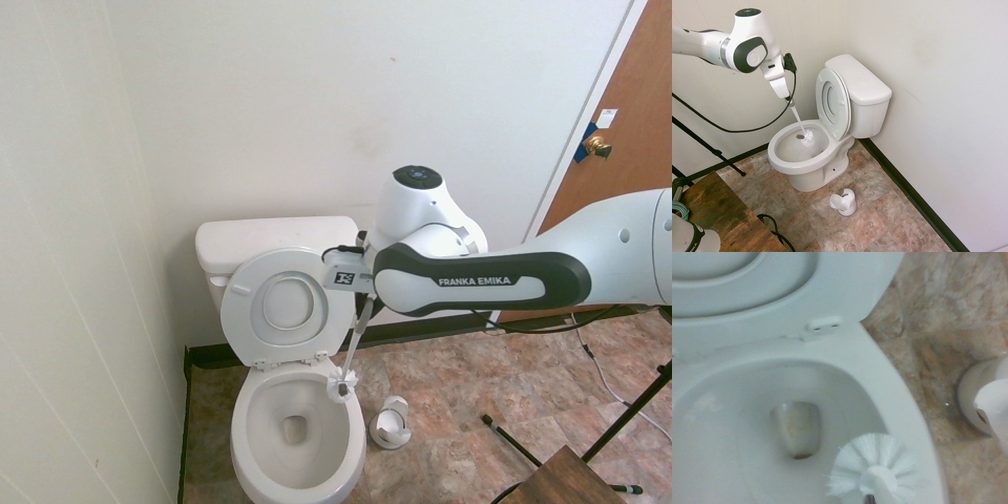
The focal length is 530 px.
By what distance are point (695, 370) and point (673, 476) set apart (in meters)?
0.13

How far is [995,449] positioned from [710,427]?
1.680ft

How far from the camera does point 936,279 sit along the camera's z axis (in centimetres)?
98.8

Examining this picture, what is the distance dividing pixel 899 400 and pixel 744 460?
25.7 centimetres

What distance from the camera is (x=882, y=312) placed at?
98.6cm

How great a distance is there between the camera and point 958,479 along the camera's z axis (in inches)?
37.00

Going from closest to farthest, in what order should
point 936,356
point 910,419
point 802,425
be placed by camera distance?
point 910,419
point 802,425
point 936,356

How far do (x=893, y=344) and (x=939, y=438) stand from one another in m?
0.19

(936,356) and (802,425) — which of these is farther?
(936,356)

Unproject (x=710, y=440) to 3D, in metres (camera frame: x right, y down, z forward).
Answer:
(-0.169, 0.082, 0.686)

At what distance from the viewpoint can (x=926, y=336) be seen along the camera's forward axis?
0.97 metres

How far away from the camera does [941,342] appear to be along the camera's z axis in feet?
3.19

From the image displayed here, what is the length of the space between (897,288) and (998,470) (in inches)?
14.60

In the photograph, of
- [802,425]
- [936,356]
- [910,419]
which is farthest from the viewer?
[936,356]

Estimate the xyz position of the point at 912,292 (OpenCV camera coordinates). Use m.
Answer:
(0.133, -0.159, 0.987)

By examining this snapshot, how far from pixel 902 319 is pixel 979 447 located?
265mm

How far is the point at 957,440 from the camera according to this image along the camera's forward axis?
3.114 feet

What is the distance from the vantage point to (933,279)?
3.243 feet

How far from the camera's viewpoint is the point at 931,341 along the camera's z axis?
38.31 inches

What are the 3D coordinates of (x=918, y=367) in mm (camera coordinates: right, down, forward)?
(143, -20, 969)

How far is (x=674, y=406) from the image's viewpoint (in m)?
0.60
